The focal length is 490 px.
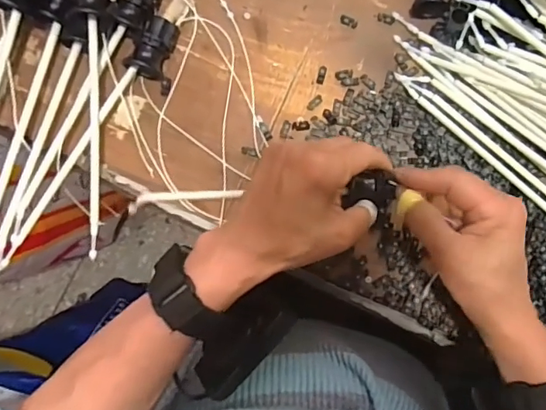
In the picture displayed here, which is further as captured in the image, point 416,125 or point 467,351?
point 416,125

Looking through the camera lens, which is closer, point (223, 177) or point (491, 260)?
point (491, 260)

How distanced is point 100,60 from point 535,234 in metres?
0.378

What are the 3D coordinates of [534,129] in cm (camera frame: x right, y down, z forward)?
(22.0, -6.3, 37.8)

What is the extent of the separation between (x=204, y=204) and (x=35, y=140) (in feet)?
0.438

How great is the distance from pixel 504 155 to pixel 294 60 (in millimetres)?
194

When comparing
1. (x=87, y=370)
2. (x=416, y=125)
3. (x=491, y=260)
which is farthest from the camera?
(x=416, y=125)

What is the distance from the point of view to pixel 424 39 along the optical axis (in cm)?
39.2

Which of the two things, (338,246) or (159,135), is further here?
(159,135)

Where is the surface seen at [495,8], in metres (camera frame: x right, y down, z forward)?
(0.172, -0.153, 0.350)

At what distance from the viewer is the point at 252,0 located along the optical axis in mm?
421

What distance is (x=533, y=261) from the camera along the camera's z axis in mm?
382

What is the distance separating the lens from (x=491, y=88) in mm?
381

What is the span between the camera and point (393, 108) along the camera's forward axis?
0.403 meters

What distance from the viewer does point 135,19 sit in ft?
1.354

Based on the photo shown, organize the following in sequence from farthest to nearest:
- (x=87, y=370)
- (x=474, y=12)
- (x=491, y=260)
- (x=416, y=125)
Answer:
(x=416, y=125), (x=474, y=12), (x=87, y=370), (x=491, y=260)

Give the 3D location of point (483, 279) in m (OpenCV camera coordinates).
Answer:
(0.130, 0.046, 0.285)

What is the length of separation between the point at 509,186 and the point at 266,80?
0.224 m

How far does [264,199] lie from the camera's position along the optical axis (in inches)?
12.24

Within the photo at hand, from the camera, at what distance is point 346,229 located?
31.6cm

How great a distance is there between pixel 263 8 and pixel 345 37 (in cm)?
7.3

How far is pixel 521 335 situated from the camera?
0.288 meters

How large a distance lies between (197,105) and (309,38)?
109 millimetres
